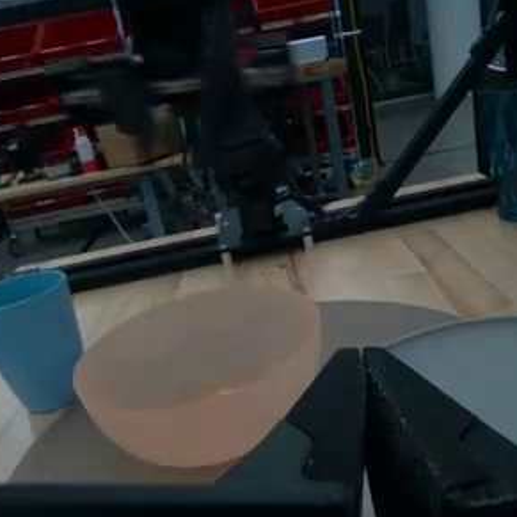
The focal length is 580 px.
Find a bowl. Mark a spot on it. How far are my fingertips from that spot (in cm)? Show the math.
Where the fingertips would meet: pixel (371, 380), depth ≈ 11.0 cm
Bowl: pixel (194, 377), depth ≈ 46.8 cm
Forward = object depth - fingertip depth = 46.8 - 11.0 = 35.8 cm
Right of the fingertips ≈ -11.1 cm
Down from the fingertips ≈ 6.1 cm
Total distance = sqrt(forward^2 + right^2 + down^2) = sqrt(35.8^2 + (-11.1)^2 + 6.1^2) = 38.0 cm
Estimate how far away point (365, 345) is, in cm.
49.3
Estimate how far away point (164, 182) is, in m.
3.210
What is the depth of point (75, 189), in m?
2.686
